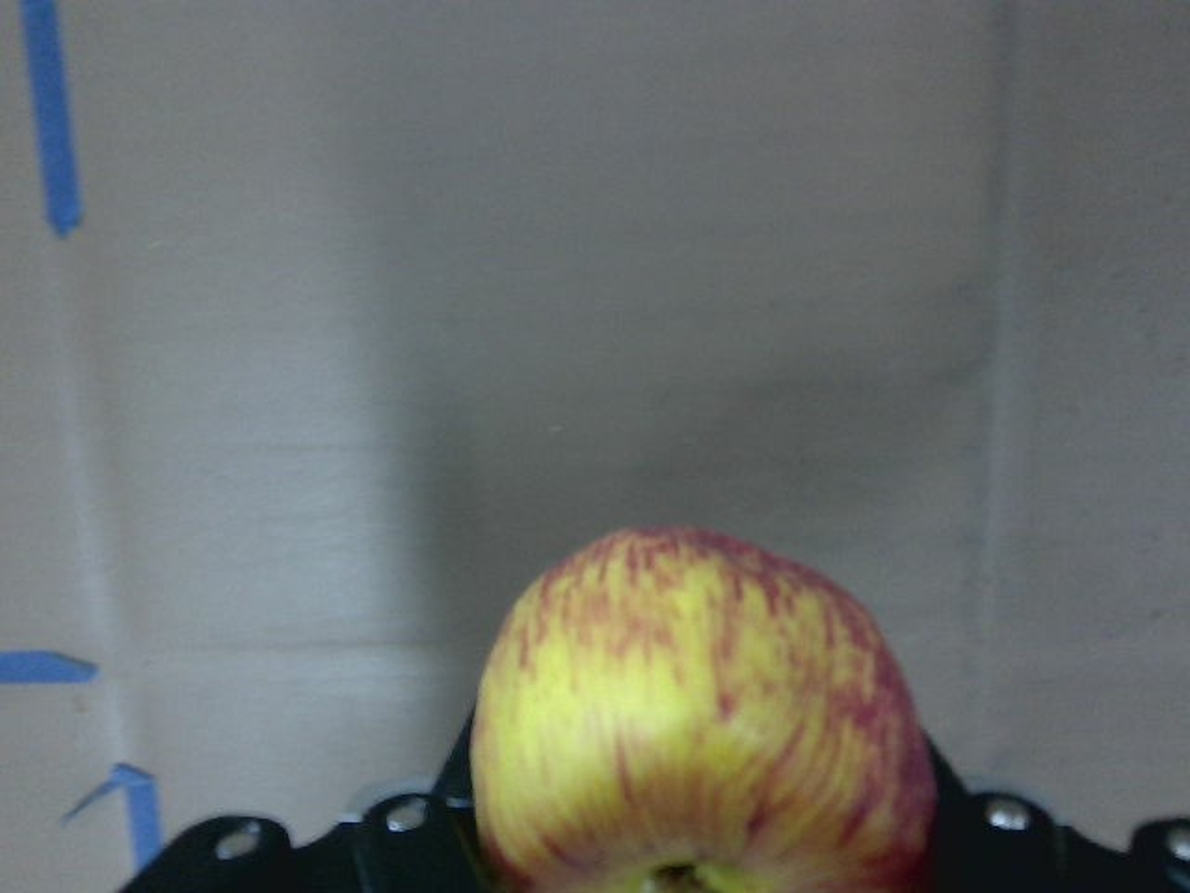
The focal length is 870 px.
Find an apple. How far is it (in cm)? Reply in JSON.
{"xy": [696, 720], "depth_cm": 10.3}
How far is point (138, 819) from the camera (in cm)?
27.2
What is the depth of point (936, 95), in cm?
21.5
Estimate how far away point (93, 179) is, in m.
0.23
